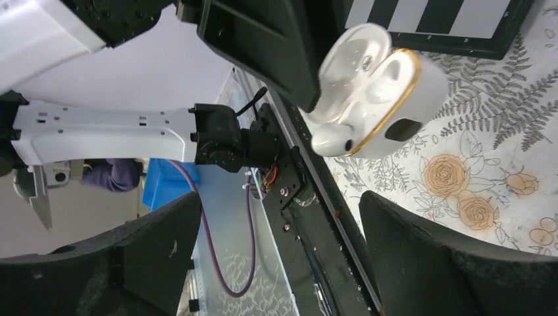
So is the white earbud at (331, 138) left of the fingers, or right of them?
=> right
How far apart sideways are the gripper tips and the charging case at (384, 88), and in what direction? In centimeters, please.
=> 4.3 centimeters right
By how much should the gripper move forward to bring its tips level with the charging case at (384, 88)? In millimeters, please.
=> approx. 16 millimeters
